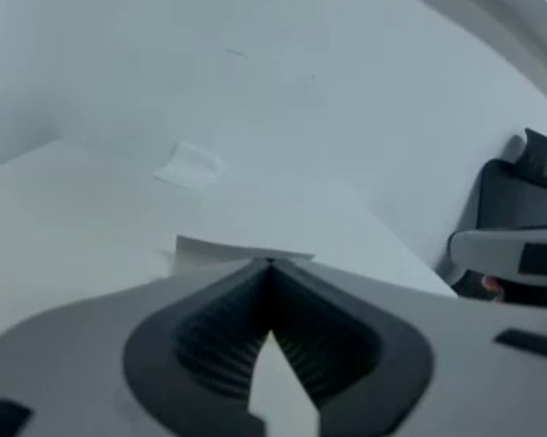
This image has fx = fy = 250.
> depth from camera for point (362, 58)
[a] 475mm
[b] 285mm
[a]
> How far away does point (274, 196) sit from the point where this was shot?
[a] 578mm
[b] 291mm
[a]
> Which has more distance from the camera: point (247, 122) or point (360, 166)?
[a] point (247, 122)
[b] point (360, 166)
[b]
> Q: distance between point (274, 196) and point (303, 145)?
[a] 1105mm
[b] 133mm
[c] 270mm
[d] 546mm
[b]
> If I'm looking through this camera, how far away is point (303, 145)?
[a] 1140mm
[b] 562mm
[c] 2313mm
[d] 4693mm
[b]
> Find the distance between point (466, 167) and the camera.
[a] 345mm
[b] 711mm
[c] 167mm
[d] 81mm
[b]
